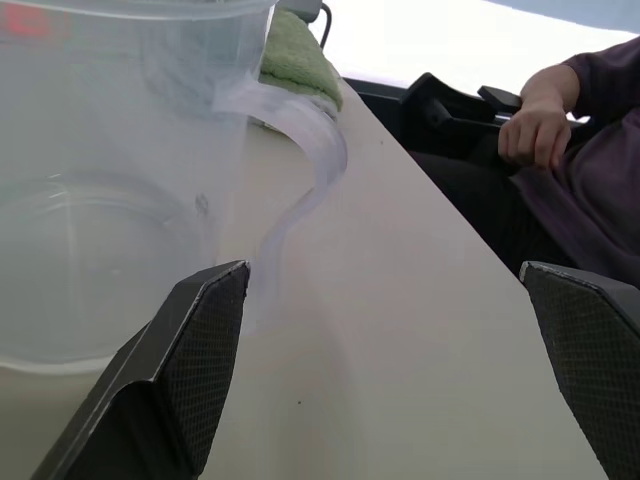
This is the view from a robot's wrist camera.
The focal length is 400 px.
Am I right that pixel (321, 75) is closer to the camera than pixel (586, 189), or not? Reply YES or NO. Answer: YES
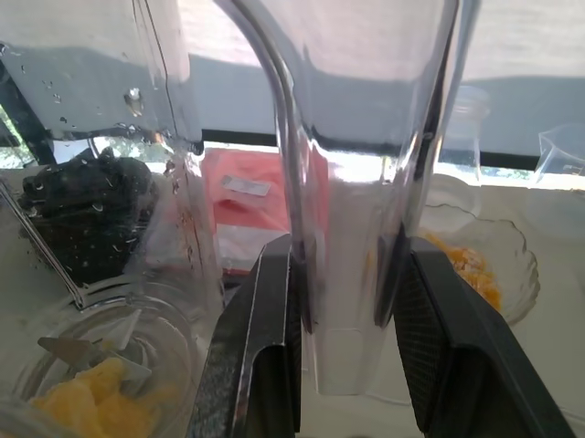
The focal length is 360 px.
Am I right that pixel (455, 307) is closer to the camera than pixel (500, 58), or not? Reply YES or NO. Answer: YES
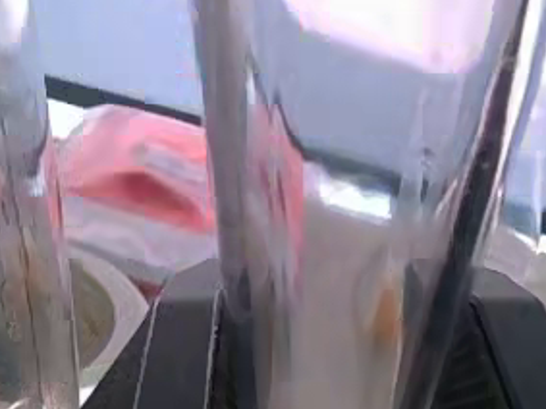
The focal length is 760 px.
Am I right that pixel (184, 217) is closer to the camera than pixel (112, 130), or not? Reply YES or NO. Answer: YES
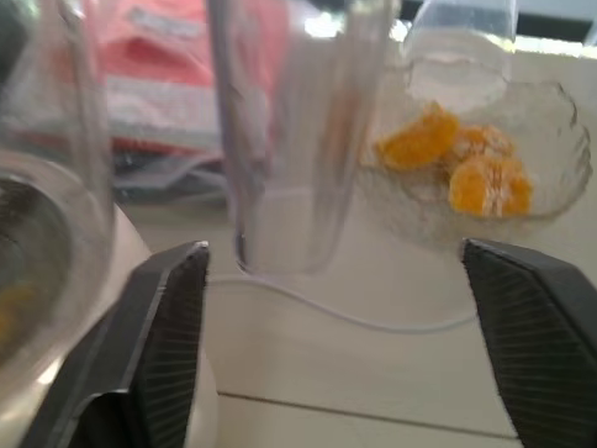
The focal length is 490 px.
Am I right that pixel (470, 17) is closer to the camera than pixel (32, 426), or not? Reply YES or NO. Answer: NO
